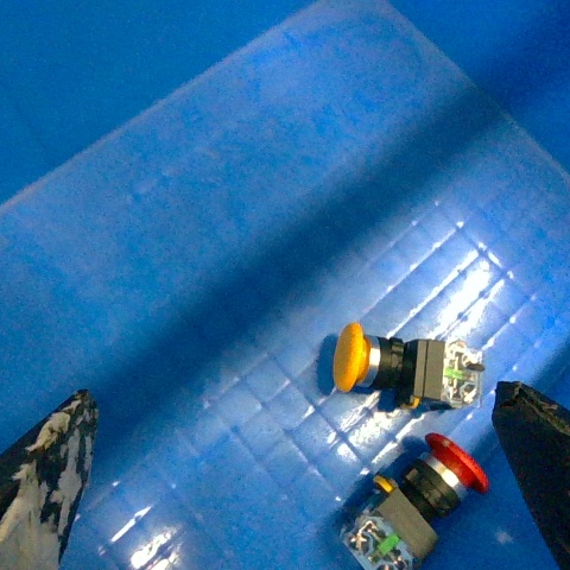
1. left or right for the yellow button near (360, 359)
Right.
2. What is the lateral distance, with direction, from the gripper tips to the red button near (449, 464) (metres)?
Right by 0.088 m.
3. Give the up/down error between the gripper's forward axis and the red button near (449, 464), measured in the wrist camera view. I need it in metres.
Down by 0.123 m.
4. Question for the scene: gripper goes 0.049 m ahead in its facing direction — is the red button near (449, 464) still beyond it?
Yes.
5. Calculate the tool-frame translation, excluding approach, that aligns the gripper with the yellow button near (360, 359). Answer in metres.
Right by 0.045 m and down by 0.083 m.
